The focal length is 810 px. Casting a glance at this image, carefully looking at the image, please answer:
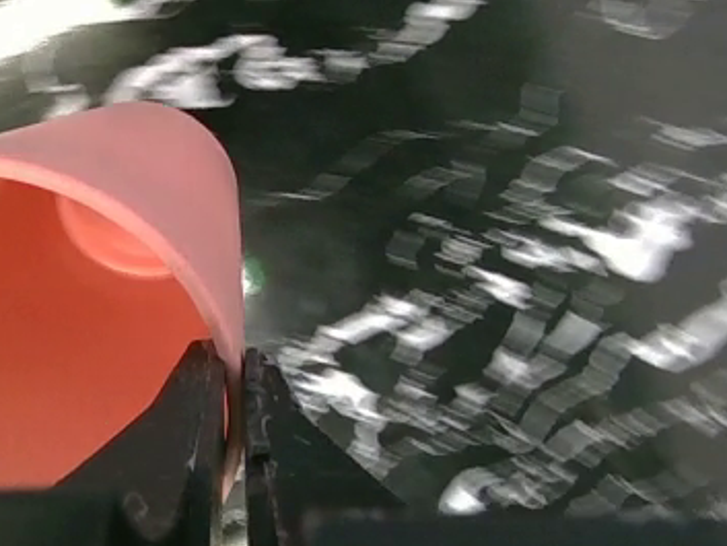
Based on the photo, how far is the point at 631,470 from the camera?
1.246 feet

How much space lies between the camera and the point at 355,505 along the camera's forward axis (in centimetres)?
7.7

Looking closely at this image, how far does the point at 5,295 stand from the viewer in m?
0.19

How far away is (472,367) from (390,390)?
3.6 centimetres

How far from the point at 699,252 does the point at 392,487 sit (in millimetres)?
312

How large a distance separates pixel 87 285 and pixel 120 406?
0.05 meters

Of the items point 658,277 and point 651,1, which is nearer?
point 651,1

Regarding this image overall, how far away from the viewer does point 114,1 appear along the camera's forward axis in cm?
27.1

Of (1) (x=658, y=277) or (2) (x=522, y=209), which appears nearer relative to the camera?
(2) (x=522, y=209)

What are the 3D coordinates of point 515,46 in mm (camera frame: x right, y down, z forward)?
(57, -87, 317)

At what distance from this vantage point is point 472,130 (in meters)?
0.32

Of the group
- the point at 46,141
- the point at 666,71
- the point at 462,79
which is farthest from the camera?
the point at 666,71

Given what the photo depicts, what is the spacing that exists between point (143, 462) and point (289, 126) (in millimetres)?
227

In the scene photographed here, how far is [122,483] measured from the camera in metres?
0.08

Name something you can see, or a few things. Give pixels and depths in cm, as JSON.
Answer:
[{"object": "pale pink tumbler", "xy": [1, 320], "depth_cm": 18.9}]

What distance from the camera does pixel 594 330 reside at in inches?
14.05

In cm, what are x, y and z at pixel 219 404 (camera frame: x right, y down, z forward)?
(-2.1, 1.9, 11.3)

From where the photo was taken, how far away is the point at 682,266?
1.187ft
